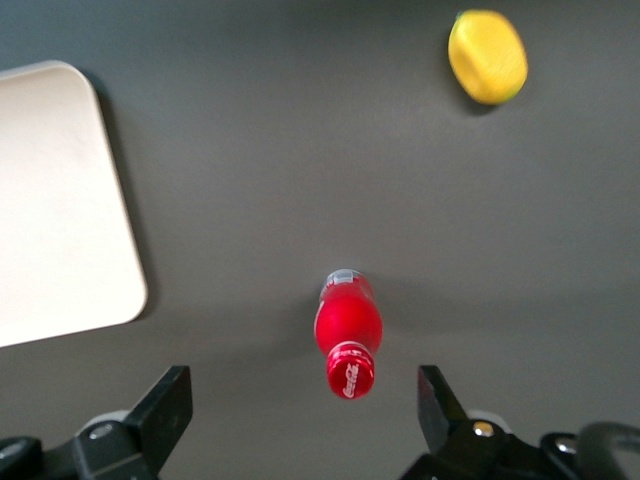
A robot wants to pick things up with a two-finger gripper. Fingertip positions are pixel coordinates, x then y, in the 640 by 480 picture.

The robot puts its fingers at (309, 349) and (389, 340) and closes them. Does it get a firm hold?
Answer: Yes

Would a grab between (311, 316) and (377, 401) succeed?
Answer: Yes

